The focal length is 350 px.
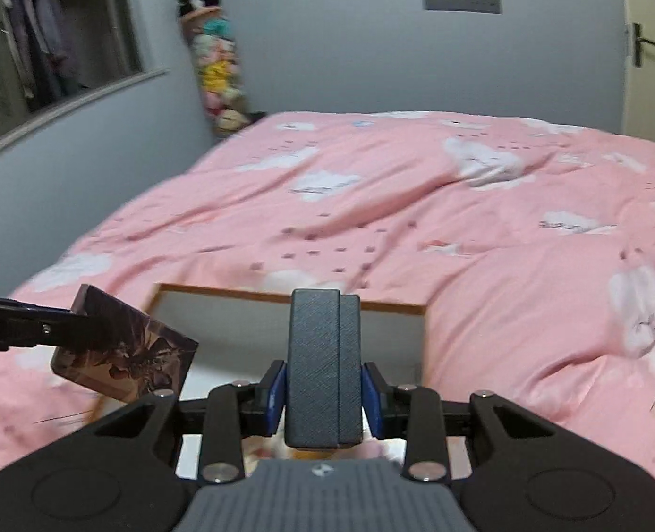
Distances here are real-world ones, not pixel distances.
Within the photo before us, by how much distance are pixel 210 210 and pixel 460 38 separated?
169.4cm

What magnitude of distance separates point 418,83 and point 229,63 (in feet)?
3.80

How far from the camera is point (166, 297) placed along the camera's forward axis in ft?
1.29

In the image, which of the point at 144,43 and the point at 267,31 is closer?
the point at 144,43

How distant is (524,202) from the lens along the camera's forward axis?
2.080 feet

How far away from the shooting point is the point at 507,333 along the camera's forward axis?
0.31 meters

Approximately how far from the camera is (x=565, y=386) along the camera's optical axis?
0.23 metres

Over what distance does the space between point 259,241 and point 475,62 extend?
1765 millimetres

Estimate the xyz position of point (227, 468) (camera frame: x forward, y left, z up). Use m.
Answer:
(0.055, 0.018, -0.037)

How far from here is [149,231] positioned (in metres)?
0.70

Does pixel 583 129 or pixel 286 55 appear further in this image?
pixel 286 55

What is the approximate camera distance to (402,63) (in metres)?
1.74

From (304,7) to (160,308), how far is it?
6.676 feet

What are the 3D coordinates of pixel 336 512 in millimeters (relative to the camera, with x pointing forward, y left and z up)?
(43, -1, -36)

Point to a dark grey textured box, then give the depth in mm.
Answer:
(324, 326), 146 mm

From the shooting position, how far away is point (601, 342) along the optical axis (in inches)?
9.96

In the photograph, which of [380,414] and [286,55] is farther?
[286,55]

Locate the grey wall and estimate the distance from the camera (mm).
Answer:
[300, 55], 1876 mm

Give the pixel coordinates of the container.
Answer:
(283, 301)

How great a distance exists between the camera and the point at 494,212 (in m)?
0.62
